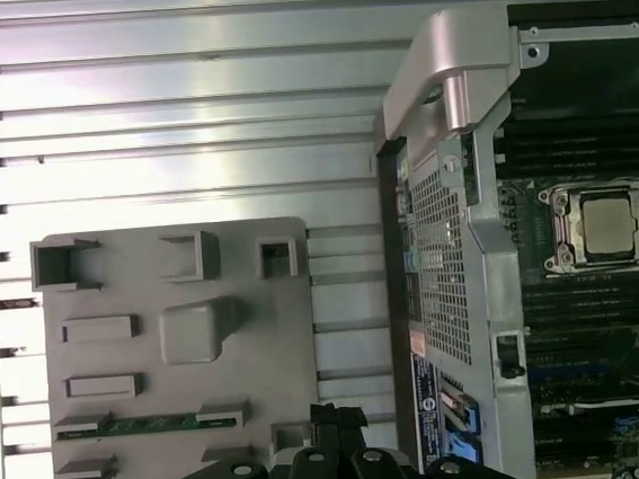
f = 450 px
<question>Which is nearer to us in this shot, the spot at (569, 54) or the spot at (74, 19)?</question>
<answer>spot at (569, 54)</answer>
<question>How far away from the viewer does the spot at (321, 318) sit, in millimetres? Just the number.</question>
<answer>371</answer>
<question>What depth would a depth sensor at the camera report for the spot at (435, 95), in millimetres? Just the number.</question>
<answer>245</answer>
